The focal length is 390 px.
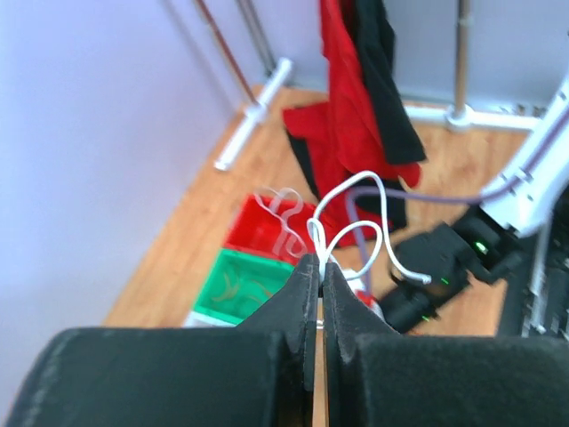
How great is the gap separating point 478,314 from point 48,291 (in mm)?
730

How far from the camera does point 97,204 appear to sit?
746 millimetres

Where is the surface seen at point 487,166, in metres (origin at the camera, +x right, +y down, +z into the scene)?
(0.399, -0.092, 0.717)

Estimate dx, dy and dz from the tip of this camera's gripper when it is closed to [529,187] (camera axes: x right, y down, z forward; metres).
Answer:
(0.231, -0.047, 0.213)

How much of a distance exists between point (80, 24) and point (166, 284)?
48.5 cm

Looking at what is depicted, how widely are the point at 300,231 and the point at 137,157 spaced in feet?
1.170

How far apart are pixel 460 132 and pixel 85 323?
0.848m

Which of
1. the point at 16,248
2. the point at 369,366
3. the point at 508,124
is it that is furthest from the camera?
the point at 508,124

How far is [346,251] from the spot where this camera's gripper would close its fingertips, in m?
0.583

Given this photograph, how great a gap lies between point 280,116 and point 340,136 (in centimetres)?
42.2

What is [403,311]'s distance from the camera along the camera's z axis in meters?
0.425

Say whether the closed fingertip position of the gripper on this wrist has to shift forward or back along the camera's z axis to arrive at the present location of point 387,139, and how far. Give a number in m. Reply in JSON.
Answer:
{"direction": "forward", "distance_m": 0.343}

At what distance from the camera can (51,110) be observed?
64.1 centimetres

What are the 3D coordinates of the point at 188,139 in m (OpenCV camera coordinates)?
(-0.216, -0.170, 0.906)

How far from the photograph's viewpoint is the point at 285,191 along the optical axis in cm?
83.7

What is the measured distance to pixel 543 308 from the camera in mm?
559

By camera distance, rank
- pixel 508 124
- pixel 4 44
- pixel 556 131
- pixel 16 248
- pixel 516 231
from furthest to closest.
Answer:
1. pixel 508 124
2. pixel 16 248
3. pixel 4 44
4. pixel 516 231
5. pixel 556 131

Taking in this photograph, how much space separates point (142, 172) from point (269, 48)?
485 mm

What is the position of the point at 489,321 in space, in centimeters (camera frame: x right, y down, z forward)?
(32.6, 17.2, 57.7)

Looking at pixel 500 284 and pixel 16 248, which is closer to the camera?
pixel 500 284

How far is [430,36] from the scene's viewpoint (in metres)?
0.791

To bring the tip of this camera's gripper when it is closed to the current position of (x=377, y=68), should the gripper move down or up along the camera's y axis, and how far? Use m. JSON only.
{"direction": "up", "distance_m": 0.191}

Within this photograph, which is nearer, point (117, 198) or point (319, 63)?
point (117, 198)

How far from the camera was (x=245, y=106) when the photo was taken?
3.378 feet

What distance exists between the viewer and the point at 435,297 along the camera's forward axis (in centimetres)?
41.5

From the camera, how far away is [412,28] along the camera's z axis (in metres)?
0.793

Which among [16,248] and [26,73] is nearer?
[26,73]
